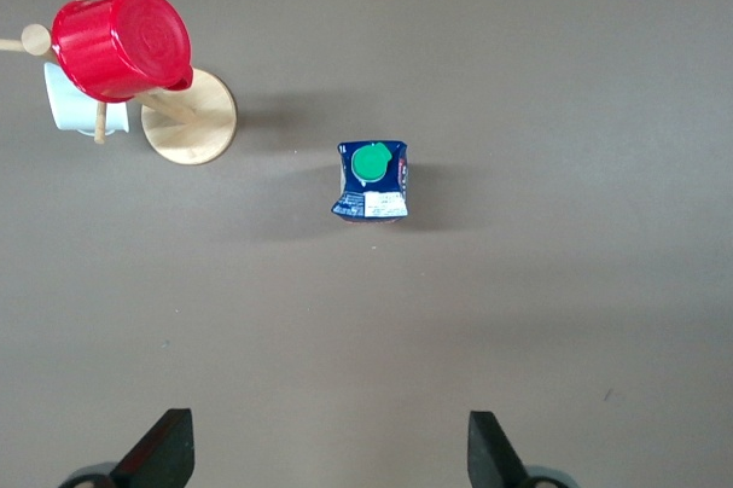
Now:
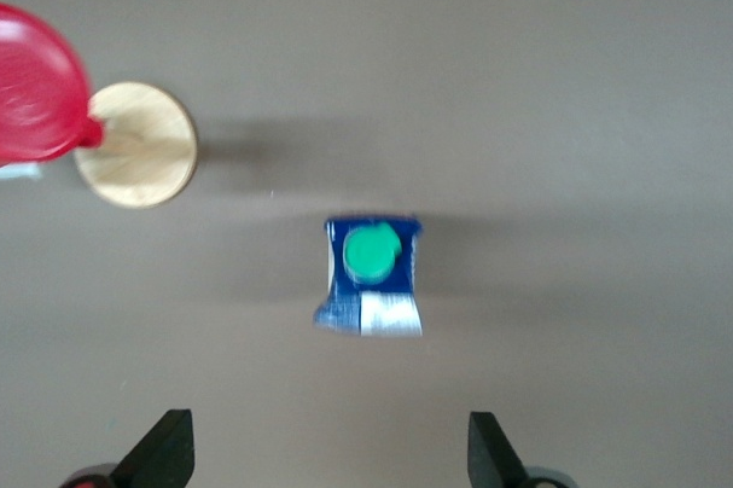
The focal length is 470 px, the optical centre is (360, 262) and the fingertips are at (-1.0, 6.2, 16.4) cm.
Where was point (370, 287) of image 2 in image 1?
[371, 187]
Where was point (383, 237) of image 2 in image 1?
[379, 152]
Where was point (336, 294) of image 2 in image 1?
[346, 192]
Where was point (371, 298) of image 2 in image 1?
[372, 196]
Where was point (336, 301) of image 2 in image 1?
[347, 197]
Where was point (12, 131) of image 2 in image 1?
[147, 64]
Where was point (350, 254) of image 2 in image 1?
[356, 164]
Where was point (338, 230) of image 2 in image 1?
[348, 149]
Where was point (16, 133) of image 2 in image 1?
[149, 66]
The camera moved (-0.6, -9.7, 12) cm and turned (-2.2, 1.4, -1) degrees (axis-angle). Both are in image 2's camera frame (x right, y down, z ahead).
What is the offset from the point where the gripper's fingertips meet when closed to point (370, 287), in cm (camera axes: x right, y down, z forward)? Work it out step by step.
Same point in image 1: (371, 187)
Lens distortion: small
With the camera's turn undone = (371, 187) rotated by (2.2, -1.4, 1) degrees = (361, 169)
Parallax in y = 169 - 287 = -118 px
Pixels from centre = 169 - 262 = -93 px
Depth = (focal length * move down - pixels from centre * move ahead) / parallax = (470 * (-9.7) - (-93) * 12) / (-118) = (-4559 - (-1116)) / (-118) = -3443 / (-118) = 29.2 cm
Right of the camera = (x - centre x) * depth / focal length = (370 - 360) * 29.2 / 470 = 0.6 cm
Down from the camera = (y - centre y) * depth / focal length = (287 - 262) * 29.2 / 470 = 1.6 cm
From the fingertips = (right, down, depth) - fingertips = (0.6, 1.6, 29.2) - (-1.0, 6.2, 16.4) = (1.6, -4.6, 12.8) cm
Between the fingers? no
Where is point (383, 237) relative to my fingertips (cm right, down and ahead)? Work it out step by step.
Same point in image 1: (379, 152)
Lens distortion: small
With the camera's turn undone = (379, 152) rotated by (2.2, -1.4, 1) degrees = (370, 133)
Parallax in y = 133 - 237 = -104 px
Pixels from centre = 133 - 262 = -129 px
Depth = (focal length * move down - pixels from centre * move ahead) / parallax = (470 * (-9.7) - (-129) * 12) / (-104) = (-4559 - (-1548)) / (-104) = -3011 / (-104) = 29.0 cm
Right of the camera = (x - centre x) * depth / focal length = (383 - 360) * 29.0 / 470 = 1.4 cm
Down from the camera = (y - centre y) * depth / focal length = (237 - 262) * 29.0 / 470 = -1.5 cm
From the fingertips = (right, down, depth) - fingertips = (1.4, -1.5, 29.0) - (-1.0, 6.2, 16.4) = (2.4, -7.7, 12.6) cm
Between the fingers? no
